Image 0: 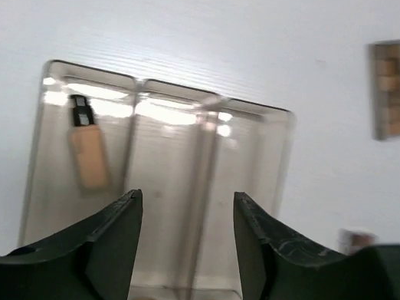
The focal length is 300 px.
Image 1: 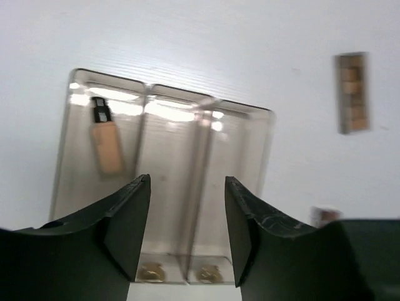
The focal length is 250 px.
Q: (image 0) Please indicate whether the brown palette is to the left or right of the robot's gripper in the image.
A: Right.
